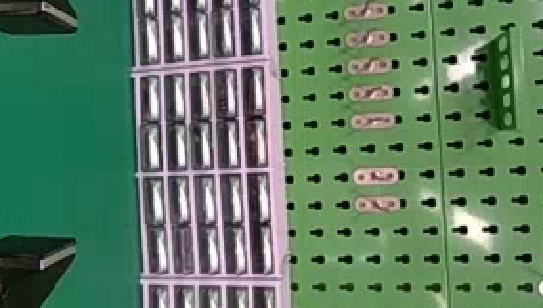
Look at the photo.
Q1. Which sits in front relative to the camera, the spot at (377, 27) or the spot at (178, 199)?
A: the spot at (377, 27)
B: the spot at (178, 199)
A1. B: the spot at (178, 199)

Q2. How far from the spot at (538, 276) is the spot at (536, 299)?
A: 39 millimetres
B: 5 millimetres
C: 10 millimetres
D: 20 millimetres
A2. A: 39 millimetres

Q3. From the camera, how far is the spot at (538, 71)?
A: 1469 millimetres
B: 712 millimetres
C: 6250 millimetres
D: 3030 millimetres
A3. B: 712 millimetres

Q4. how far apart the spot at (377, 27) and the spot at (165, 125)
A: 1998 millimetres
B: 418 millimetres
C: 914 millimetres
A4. B: 418 millimetres

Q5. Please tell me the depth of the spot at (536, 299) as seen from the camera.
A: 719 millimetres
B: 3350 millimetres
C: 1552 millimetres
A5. A: 719 millimetres

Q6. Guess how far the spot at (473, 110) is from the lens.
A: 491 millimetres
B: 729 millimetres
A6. B: 729 millimetres

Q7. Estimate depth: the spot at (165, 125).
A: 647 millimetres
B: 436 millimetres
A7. A: 647 millimetres

